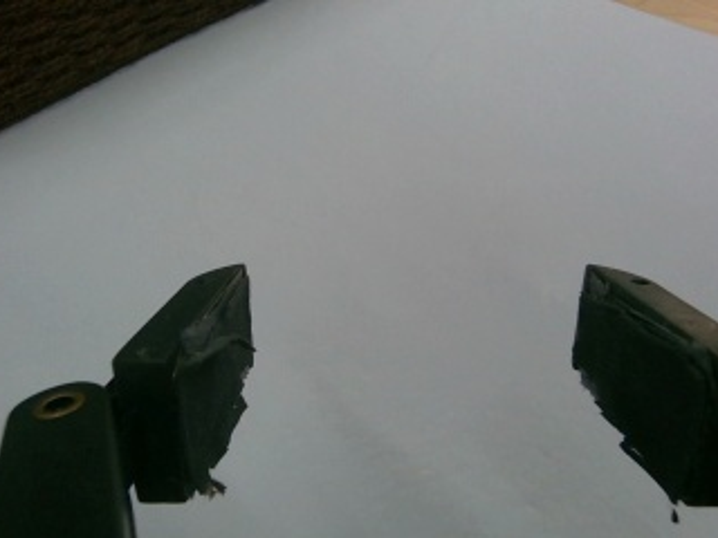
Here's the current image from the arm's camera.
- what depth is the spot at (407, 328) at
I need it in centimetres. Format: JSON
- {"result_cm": 20.8}
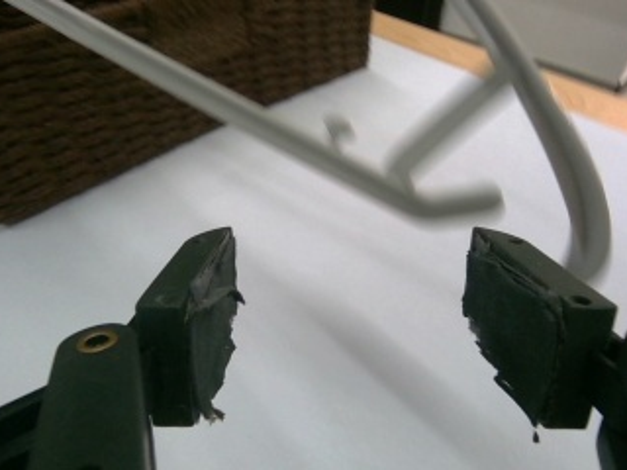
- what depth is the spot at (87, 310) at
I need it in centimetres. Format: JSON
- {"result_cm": 25.9}
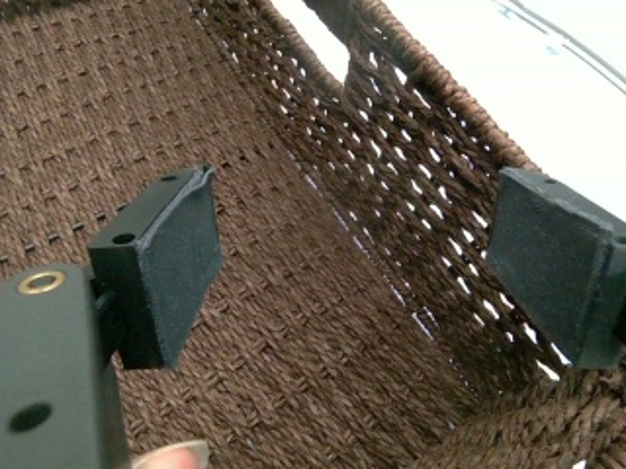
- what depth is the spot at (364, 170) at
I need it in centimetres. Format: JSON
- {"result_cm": 20.5}
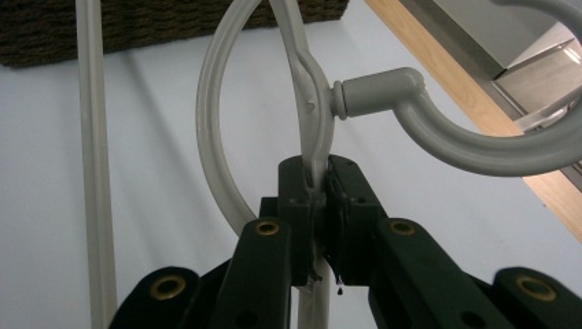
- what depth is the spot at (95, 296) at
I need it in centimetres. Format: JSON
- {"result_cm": 19.9}
